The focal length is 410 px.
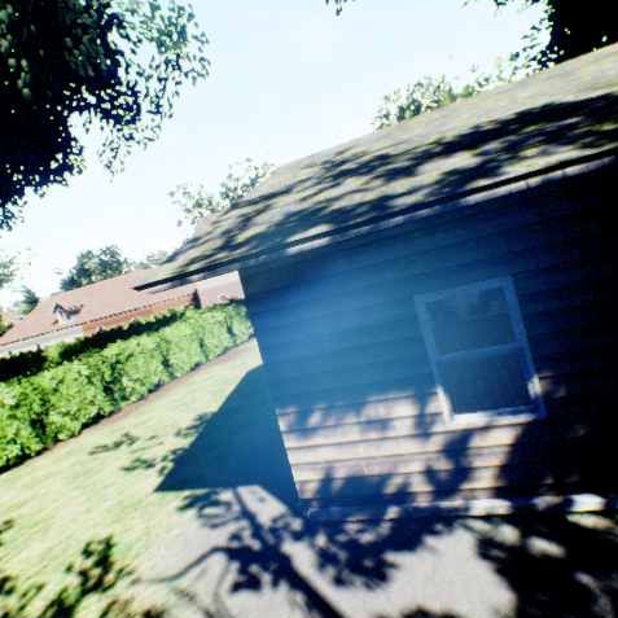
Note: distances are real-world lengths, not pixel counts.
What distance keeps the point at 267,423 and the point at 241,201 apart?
17.3 ft

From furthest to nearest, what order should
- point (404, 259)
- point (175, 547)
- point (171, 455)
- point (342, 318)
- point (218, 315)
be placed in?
point (218, 315), point (171, 455), point (175, 547), point (342, 318), point (404, 259)

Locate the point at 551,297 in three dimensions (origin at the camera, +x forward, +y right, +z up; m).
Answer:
(4.47, 2.53, 0.14)

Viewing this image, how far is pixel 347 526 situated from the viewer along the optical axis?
18.0ft

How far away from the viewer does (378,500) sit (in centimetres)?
545

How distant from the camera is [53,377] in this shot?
1269 centimetres

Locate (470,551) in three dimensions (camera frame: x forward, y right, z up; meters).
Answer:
(4.62, 1.68, -2.52)

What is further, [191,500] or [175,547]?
[191,500]

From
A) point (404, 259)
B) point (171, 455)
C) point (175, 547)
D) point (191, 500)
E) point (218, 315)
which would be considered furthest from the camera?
point (218, 315)

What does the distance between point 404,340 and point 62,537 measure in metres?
6.61

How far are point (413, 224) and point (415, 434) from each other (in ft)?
8.19

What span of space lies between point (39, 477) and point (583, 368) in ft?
38.0

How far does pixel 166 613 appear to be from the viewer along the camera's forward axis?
15.8 feet

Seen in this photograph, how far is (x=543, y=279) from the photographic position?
4456 millimetres

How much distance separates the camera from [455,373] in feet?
31.4

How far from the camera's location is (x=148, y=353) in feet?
52.8

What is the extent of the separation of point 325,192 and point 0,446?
11.3 meters

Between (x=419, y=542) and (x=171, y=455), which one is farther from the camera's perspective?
(x=171, y=455)

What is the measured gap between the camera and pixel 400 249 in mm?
4794

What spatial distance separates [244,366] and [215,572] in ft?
38.7

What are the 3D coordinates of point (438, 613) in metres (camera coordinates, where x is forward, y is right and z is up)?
(4.01, 1.16, -2.73)

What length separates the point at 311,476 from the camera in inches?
223
